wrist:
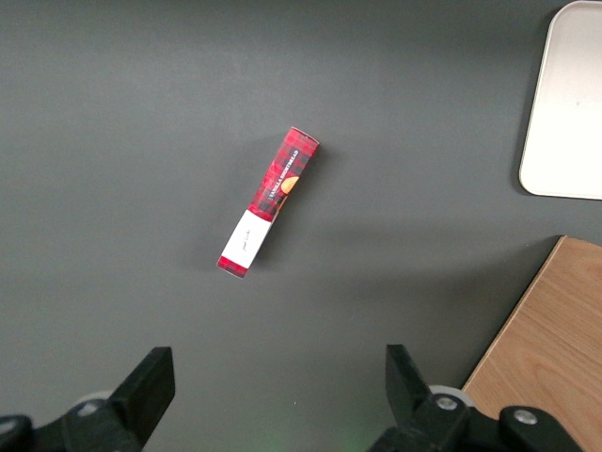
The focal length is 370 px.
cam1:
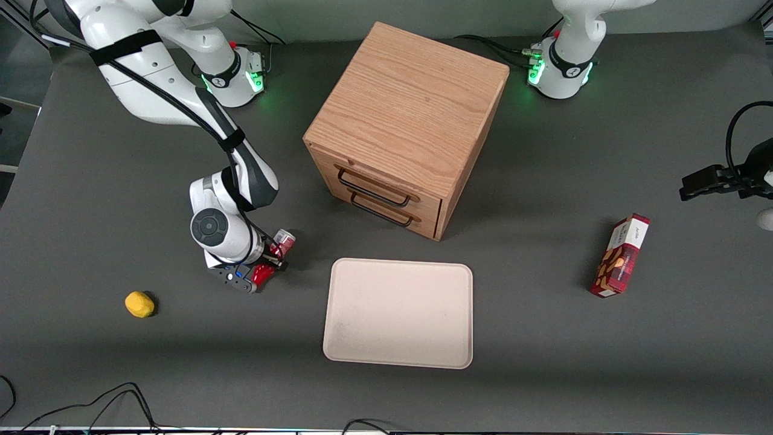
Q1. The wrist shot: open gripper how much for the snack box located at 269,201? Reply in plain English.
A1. I'd estimate 3.7 centimeters.

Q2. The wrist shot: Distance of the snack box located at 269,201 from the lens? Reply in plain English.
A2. Roughly 47.1 centimeters.

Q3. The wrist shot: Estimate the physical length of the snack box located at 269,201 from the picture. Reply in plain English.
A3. Best guess, 21.5 centimeters.

